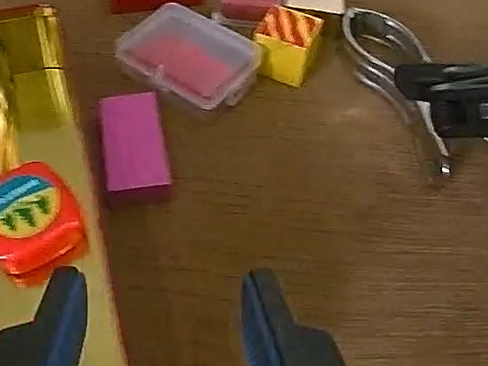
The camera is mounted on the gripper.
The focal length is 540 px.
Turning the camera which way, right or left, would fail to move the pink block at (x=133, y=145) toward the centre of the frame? right
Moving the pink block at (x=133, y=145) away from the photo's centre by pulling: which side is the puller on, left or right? left
